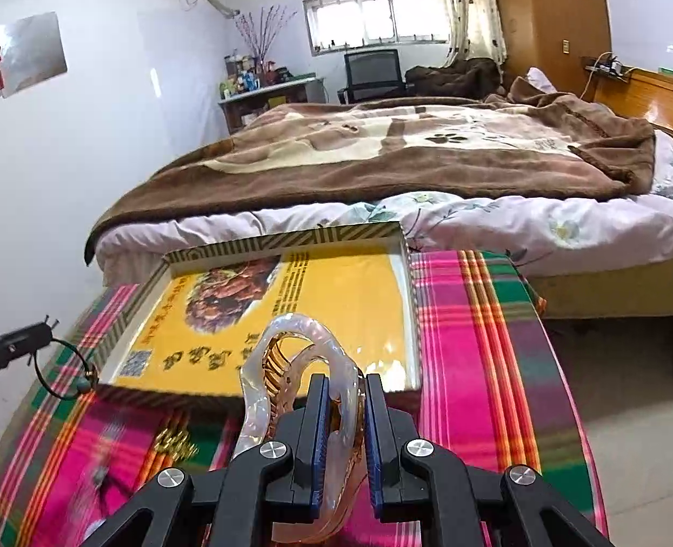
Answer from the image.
### How much distance separates the camera from point 68,192 in feet? Answer in JSON.
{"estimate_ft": 3.7}

### Estimate the camera's range to point 292,51. I need it in feet. Answer in JSON.
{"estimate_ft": 7.7}

### between point 84,190 and point 286,522 which is further from camera
Answer in JSON.
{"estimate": "point 84,190"}

### Work out how far point 261,230 is from the camera's viewpoint. I need it in feet. Answer in JSON.
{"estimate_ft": 2.2}

### Where along the depth axis is point 366,44, counting from the camera in feet? Answer in JSON.
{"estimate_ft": 7.5}

### Estimate depth: point 340,112. I need it in feet. Answer in JSON.
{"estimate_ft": 5.8}

